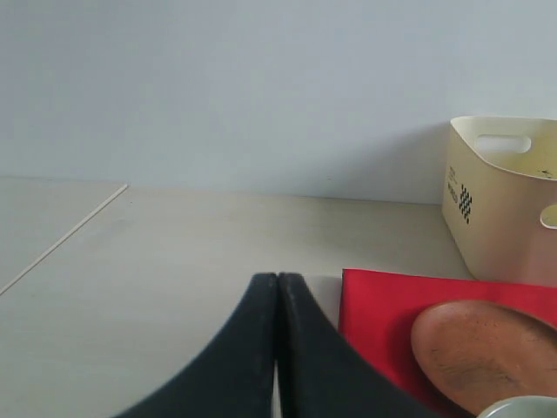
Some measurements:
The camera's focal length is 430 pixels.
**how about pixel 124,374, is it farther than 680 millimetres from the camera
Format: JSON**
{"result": false}

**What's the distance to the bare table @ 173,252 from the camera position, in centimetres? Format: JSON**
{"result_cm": 56.1}

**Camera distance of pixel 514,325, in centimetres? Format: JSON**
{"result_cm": 41.6}

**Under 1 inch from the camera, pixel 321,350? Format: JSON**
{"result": false}

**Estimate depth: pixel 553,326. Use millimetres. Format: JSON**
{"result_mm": 411}

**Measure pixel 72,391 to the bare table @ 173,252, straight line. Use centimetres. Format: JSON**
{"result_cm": 21.6}

